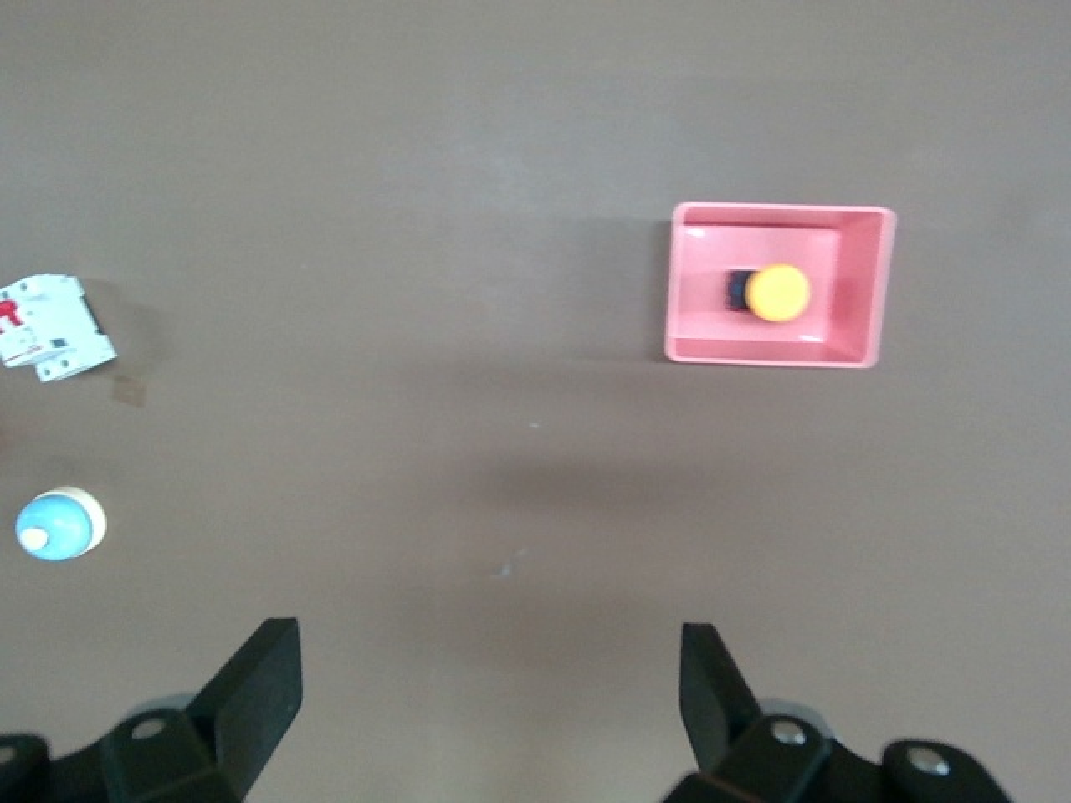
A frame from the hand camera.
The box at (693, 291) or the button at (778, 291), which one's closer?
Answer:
the button
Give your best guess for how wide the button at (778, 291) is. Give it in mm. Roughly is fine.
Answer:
about 44 mm
